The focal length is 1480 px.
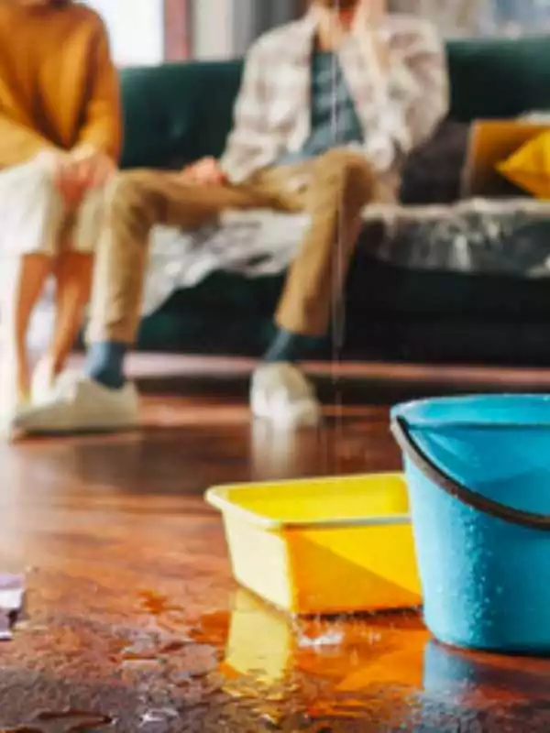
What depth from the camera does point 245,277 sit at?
3.07 m

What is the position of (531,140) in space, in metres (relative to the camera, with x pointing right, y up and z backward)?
(0.54, 0.48, -3.12)

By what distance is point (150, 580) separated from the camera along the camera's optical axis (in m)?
1.57

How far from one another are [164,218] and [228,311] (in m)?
0.24

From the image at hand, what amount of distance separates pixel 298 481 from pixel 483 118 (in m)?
1.74

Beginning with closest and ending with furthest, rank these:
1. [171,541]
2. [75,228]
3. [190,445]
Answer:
[171,541] < [190,445] < [75,228]

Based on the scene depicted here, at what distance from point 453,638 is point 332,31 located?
6.53 feet

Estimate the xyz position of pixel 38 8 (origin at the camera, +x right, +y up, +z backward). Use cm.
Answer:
(-49, 73, -303)

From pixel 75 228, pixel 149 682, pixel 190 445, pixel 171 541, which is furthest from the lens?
pixel 75 228

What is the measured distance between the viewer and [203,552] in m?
1.70

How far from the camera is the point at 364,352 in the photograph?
3.06 m

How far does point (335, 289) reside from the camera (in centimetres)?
298

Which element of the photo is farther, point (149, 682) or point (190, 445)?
point (190, 445)

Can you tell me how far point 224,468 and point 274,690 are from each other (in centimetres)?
113

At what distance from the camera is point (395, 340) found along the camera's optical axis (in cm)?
302

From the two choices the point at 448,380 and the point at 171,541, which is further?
the point at 448,380

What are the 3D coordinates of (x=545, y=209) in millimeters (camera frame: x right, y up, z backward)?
(546, 317, -2980)

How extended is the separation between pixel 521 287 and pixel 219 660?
5.94ft

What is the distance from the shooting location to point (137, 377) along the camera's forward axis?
120 inches

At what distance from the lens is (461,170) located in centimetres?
315

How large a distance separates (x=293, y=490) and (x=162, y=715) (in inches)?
21.0

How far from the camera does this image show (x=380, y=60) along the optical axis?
305cm
